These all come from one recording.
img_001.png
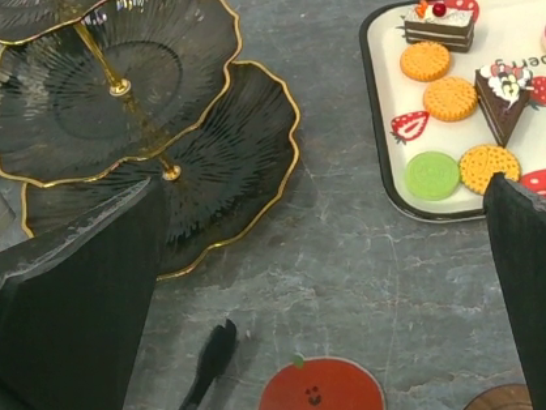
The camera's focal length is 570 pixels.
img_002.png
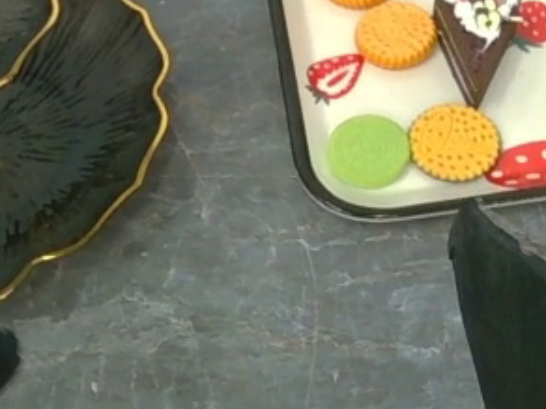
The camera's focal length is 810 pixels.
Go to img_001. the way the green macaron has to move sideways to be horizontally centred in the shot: left.
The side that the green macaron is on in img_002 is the right.
